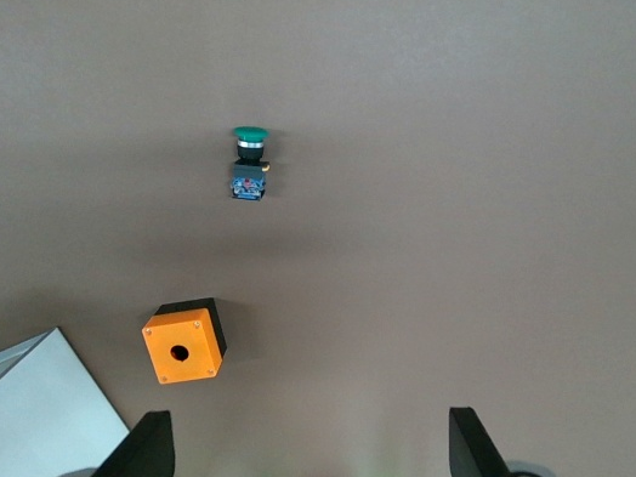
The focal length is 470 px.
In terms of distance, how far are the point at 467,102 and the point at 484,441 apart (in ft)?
1.532

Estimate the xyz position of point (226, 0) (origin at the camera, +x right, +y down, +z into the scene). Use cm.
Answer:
(-9.6, -25.0, 50.0)

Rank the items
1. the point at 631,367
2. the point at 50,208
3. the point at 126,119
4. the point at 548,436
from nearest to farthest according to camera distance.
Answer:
the point at 126,119, the point at 50,208, the point at 631,367, the point at 548,436

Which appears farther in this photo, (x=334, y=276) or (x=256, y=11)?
(x=334, y=276)

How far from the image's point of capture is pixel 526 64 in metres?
0.506

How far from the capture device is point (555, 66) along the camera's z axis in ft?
1.657

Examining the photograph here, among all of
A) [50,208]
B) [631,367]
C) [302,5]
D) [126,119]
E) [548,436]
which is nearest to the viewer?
[302,5]

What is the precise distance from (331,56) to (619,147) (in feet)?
1.147

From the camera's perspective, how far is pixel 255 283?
600mm

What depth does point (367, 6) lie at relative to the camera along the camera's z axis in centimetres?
49.5

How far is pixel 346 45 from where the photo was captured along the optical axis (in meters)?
0.508

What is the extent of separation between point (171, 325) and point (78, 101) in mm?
274

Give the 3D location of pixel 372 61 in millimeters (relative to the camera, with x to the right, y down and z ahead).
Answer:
(59, -193, 512)

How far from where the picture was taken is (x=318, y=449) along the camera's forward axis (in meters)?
0.678

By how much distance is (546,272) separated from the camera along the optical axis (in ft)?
1.903

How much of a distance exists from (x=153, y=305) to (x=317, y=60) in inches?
14.36

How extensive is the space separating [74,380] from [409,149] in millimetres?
509

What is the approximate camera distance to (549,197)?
0.551 m

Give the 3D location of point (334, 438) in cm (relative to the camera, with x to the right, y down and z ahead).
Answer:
(2.4, 28.9, 67.1)

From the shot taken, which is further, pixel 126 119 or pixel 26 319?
pixel 26 319

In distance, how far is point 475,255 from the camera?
22.71 inches

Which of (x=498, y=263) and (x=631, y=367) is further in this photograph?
(x=631, y=367)

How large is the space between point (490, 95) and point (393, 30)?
12.9cm
